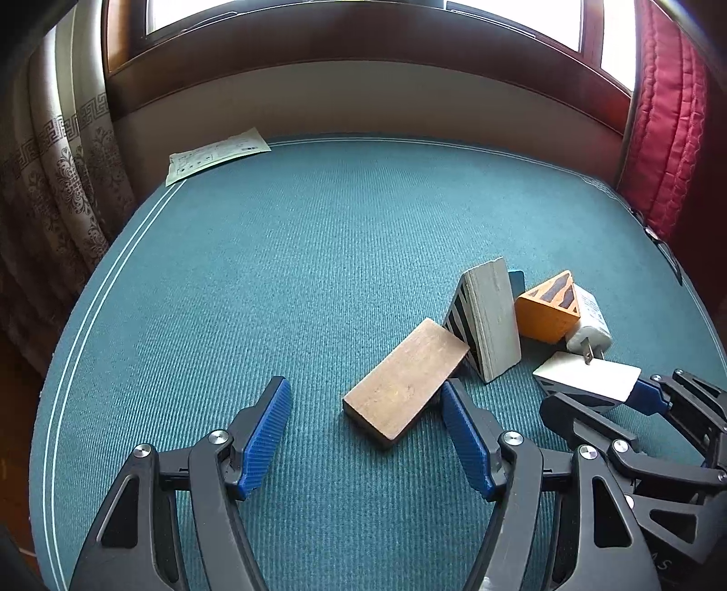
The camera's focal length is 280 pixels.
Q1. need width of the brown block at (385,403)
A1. 26 millimetres

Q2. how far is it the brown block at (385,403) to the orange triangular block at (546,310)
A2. 96 millimetres

